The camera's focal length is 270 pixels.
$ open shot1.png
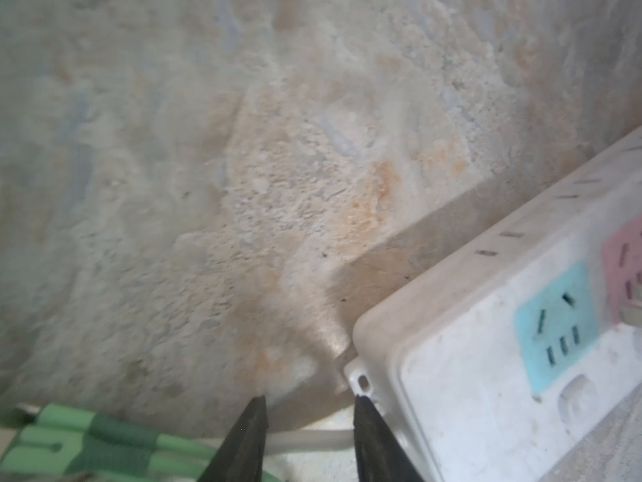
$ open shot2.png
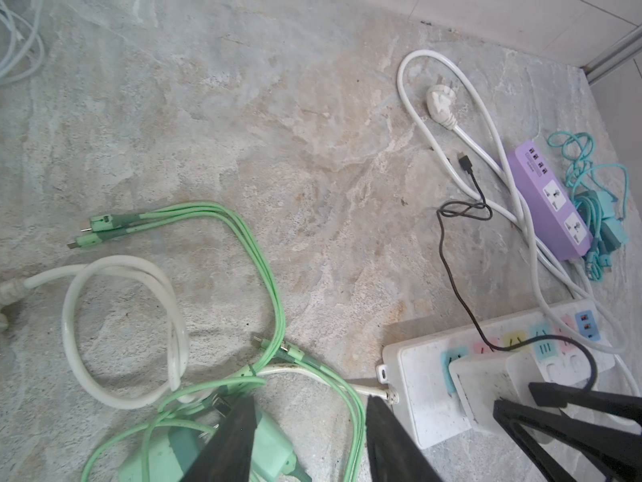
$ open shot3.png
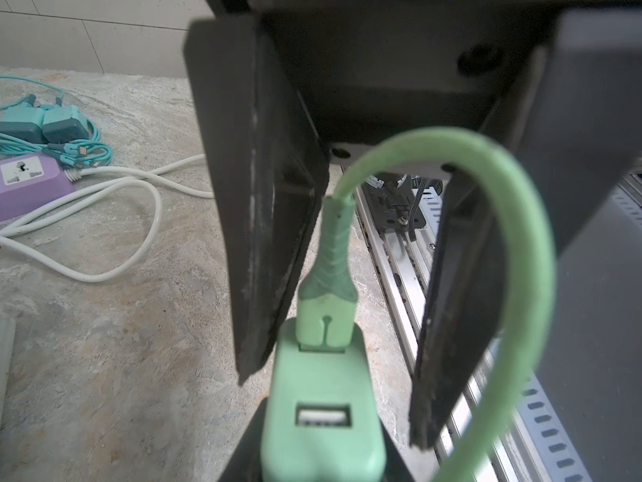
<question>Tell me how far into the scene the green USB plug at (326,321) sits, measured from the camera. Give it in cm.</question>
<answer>6.9</answer>
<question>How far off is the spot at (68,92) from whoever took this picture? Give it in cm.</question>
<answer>41.8</answer>
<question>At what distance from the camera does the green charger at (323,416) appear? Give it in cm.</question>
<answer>5.9</answer>
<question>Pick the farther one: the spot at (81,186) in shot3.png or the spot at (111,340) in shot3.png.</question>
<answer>spot at (81,186) in shot3.png</answer>
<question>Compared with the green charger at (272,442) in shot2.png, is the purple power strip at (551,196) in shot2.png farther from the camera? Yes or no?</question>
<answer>yes</answer>
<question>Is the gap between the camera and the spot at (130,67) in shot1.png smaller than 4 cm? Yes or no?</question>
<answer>no</answer>
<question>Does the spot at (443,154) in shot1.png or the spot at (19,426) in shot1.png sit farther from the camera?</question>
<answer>spot at (443,154) in shot1.png</answer>
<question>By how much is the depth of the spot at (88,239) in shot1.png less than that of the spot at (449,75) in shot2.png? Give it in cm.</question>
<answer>34.6</answer>
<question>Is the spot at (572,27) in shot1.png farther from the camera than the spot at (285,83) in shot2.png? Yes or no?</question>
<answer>no</answer>
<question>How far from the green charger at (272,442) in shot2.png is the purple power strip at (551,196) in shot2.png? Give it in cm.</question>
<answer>43.9</answer>
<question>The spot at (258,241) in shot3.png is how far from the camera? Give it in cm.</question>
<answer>6.4</answer>
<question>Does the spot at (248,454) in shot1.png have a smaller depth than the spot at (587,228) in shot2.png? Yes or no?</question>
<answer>yes</answer>
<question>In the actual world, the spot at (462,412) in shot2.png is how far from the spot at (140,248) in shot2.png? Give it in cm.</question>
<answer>31.0</answer>
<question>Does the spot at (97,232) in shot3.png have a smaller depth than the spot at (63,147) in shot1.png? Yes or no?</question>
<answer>no</answer>
